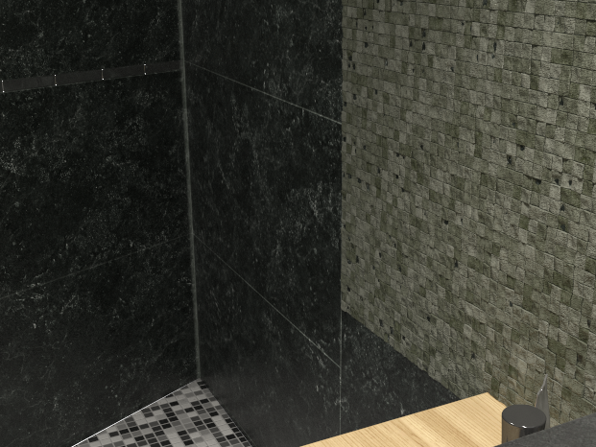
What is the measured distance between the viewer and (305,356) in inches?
80.4

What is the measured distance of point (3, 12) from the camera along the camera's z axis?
2.13m

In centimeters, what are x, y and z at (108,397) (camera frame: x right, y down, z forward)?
(-57, 53, 263)

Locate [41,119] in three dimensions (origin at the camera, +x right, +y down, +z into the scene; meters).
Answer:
(-0.65, -0.27, 2.27)

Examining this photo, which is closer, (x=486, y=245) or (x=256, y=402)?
(x=486, y=245)

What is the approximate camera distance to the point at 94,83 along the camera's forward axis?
237 cm

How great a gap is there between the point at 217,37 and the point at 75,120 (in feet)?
1.45

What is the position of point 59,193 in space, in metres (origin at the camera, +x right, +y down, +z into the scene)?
(-0.63, -0.08, 2.35)

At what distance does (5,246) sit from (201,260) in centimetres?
64

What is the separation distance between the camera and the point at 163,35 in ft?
8.28

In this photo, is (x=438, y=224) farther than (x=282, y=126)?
No

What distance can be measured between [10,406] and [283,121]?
1.11 metres

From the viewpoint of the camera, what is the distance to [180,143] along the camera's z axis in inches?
105

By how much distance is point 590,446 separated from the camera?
0.63 metres

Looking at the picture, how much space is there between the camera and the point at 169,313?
2762 millimetres

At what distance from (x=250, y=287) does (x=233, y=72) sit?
58 cm

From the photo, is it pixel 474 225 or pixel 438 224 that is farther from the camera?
pixel 438 224

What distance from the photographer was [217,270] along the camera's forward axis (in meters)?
2.59

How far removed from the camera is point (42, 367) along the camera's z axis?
242 centimetres

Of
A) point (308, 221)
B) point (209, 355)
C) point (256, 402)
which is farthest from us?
point (209, 355)

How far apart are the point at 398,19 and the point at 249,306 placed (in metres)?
1.13

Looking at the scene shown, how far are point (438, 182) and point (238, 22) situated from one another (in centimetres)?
95

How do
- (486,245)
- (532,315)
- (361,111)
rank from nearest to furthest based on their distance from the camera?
1. (532,315)
2. (486,245)
3. (361,111)
